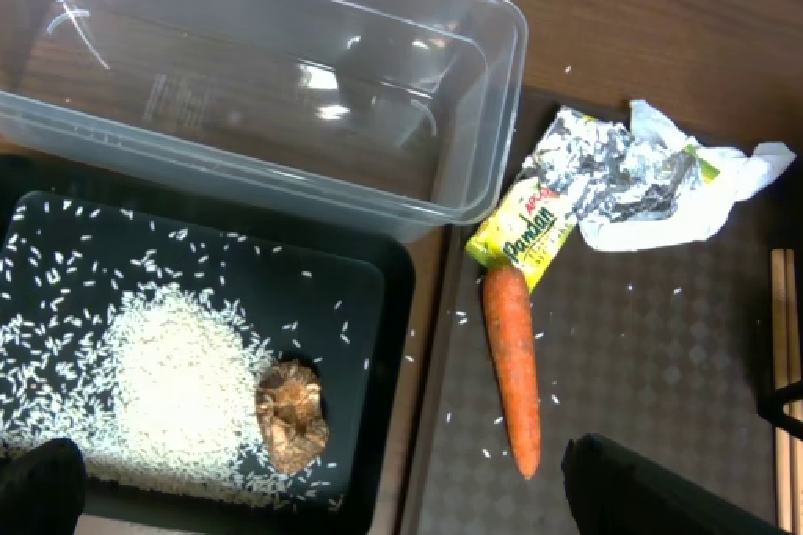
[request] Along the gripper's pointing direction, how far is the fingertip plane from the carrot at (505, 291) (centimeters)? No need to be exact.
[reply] 22 centimeters
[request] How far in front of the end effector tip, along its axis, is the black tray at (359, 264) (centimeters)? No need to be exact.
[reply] 24 centimeters
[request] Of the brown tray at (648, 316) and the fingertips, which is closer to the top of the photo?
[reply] The brown tray at (648, 316)
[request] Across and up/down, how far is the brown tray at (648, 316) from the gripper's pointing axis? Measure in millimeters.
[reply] 227 millimeters right, 106 millimeters down
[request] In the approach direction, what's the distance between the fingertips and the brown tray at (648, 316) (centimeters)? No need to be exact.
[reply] 24 centimeters
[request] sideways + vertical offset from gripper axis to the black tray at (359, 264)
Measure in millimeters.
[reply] 22 millimeters right, 67 millimeters down
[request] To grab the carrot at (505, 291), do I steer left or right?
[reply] Right
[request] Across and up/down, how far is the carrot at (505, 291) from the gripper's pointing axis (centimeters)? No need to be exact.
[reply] 11 centimeters right, 7 centimeters down
